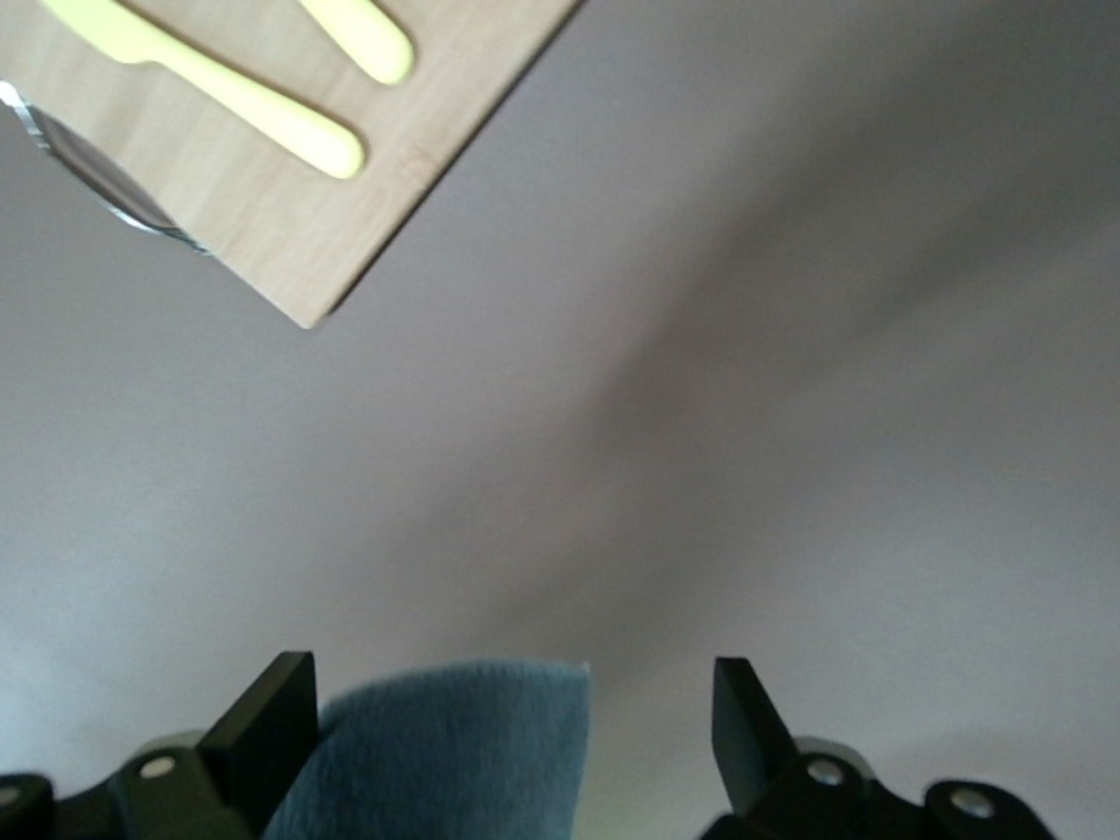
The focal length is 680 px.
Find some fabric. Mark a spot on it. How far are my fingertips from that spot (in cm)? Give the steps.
Where the fingertips would meet: at (519, 669), depth ≈ 16.4 cm
Fabric: at (468, 751), depth ≈ 15.2 cm
Forward = object depth − fingertip depth = 15.2 − 16.4 = -1.2 cm
Right of the fingertips ≈ -1.1 cm
Down from the fingertips ≈ 1.4 cm
Straight-line distance = √(forward² + right² + down²) = √((-1.2)² + (-1.1)² + 1.4²) = 2.1 cm
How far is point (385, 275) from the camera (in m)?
0.345
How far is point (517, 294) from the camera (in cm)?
34.0
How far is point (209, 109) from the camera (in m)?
0.300
